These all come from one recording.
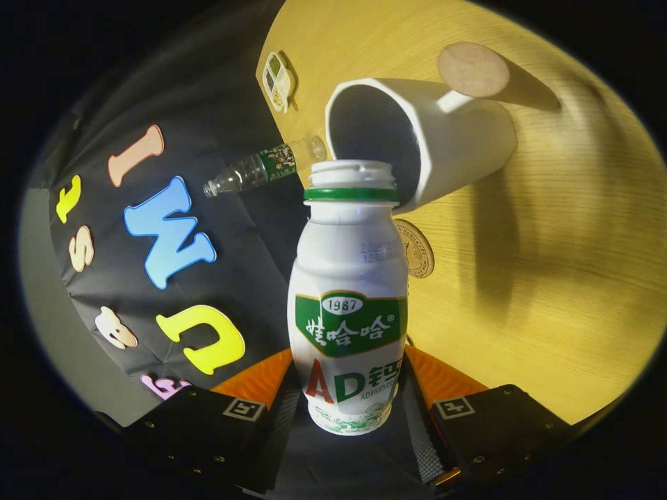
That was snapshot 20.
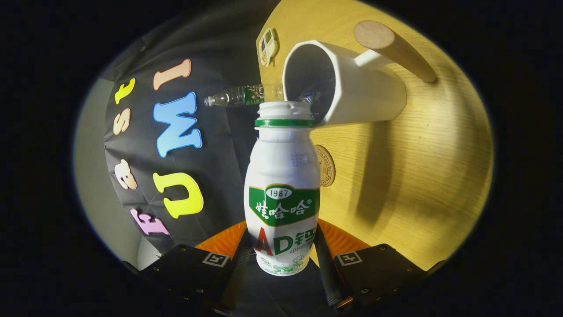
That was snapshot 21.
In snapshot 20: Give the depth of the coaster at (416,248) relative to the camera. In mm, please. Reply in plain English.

The coaster at (416,248) sits about 270 mm away.

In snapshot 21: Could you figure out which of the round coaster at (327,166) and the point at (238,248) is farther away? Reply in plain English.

The round coaster at (327,166) is deeper.

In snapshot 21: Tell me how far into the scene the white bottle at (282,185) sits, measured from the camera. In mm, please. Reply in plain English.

Looks like 80 mm.

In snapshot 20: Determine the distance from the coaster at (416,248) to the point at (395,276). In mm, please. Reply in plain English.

Close to 203 mm.

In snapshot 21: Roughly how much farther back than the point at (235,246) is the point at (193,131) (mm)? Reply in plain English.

The point at (193,131) sits 505 mm further back.

